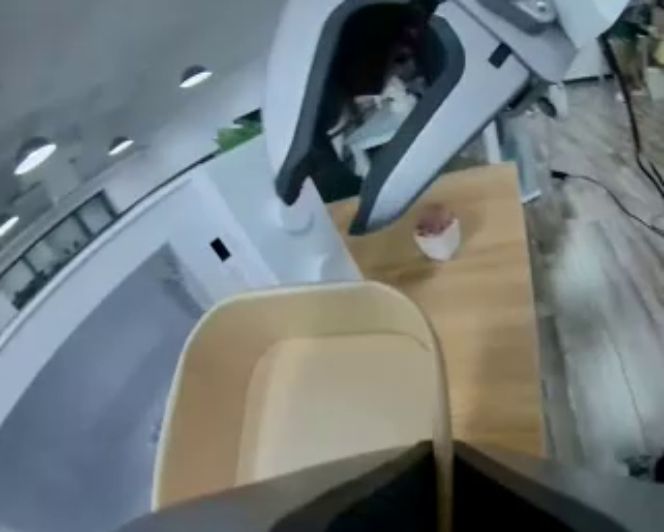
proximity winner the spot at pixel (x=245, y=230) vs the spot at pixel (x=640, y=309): The spot at pixel (x=245, y=230)
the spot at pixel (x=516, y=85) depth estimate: 3.9 inches
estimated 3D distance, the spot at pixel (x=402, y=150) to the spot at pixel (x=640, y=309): 58.6 inches
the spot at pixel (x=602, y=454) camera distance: 24.8 inches
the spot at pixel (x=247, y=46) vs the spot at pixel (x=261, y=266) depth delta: 182.5 inches
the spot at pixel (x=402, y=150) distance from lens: 4.2 inches
